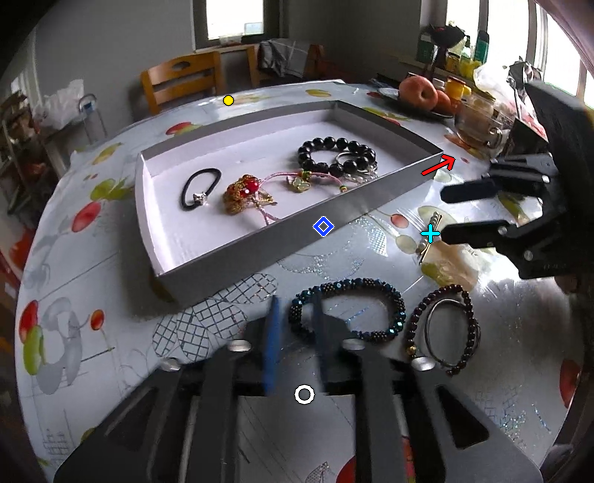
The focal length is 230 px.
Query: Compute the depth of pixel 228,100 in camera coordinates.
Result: approx. 0.429 m
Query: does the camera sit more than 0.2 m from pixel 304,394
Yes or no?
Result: no
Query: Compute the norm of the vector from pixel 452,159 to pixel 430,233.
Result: approx. 0.209 m
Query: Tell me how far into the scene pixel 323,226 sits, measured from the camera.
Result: approx. 0.155 m
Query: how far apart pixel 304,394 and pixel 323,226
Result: approx. 0.106 m
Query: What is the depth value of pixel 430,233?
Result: approx. 0.173 m
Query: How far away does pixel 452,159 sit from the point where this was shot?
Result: approx. 0.280 m
